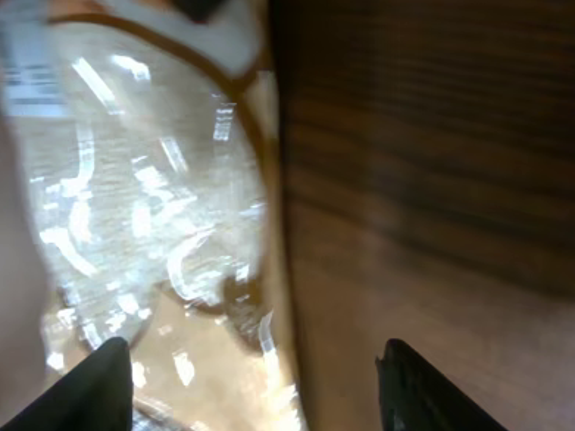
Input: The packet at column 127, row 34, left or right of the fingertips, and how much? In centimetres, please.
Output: 3.2 to the left
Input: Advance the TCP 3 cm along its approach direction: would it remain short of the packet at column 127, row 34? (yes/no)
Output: Yes.
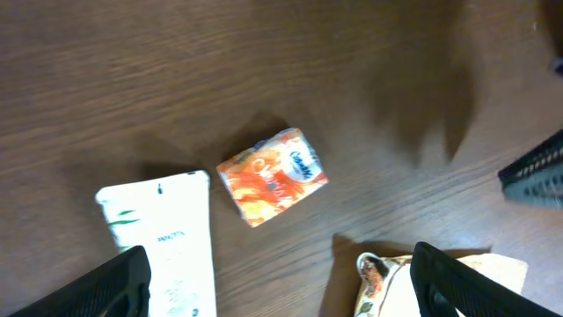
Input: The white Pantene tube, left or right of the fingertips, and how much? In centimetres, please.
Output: 8.5 to the left
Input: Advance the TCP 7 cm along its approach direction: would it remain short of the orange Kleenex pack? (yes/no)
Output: Yes.
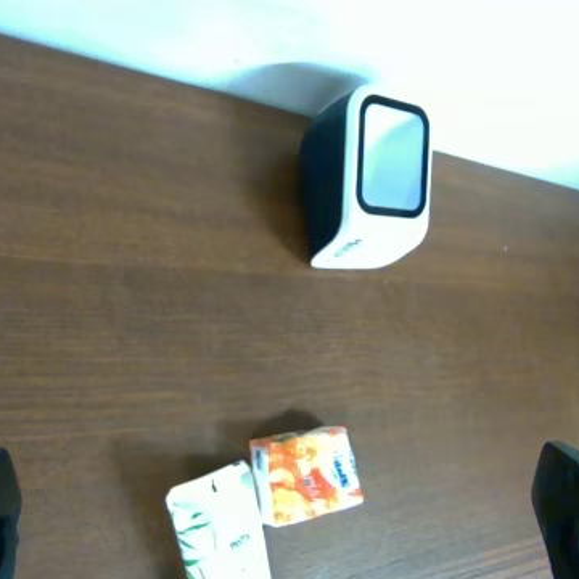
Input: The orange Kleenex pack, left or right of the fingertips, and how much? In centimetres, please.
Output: 1.7 to the right
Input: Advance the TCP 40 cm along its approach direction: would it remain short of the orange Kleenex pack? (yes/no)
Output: No.
